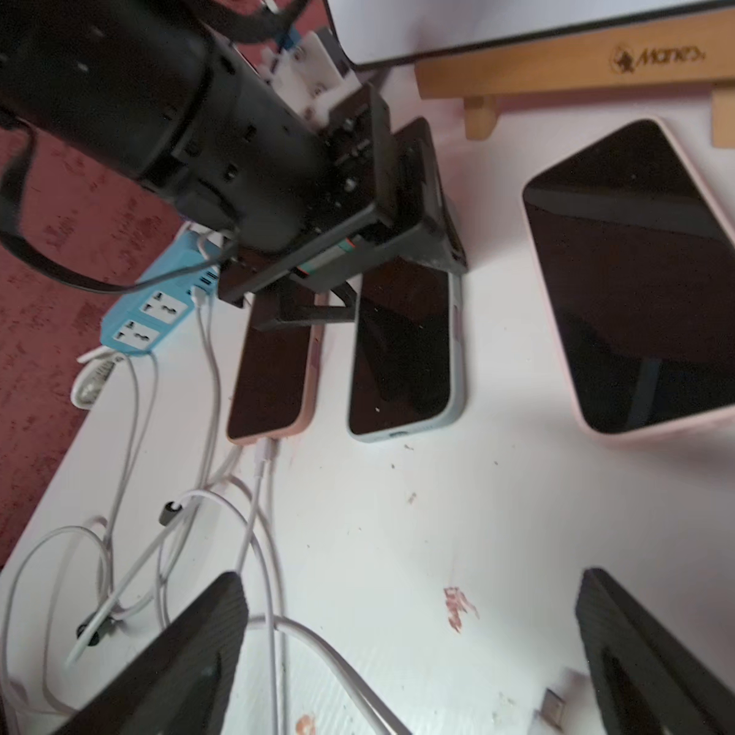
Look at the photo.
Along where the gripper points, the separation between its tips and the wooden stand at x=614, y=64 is 143 mm.
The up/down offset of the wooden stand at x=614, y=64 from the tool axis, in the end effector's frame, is 115 mm up.
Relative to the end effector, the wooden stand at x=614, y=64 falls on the right.
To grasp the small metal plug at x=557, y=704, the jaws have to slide right.
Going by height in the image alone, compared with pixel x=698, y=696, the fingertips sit higher.
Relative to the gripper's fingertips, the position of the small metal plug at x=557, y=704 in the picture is lower.
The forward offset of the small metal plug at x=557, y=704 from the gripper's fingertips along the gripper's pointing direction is 16 mm.
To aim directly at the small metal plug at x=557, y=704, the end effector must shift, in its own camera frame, down.
